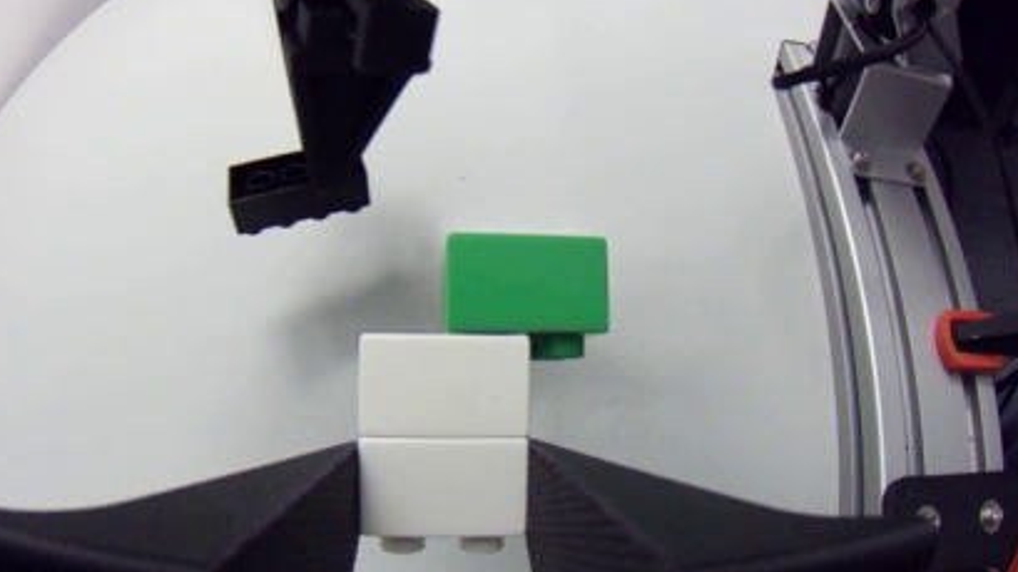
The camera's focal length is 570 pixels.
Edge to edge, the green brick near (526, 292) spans 2.0 cm.
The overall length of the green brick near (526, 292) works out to 3.2 cm.
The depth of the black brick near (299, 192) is 23.5 cm.
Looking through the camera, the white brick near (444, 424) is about 10.5 cm away.
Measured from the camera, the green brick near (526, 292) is 10.9 cm away.
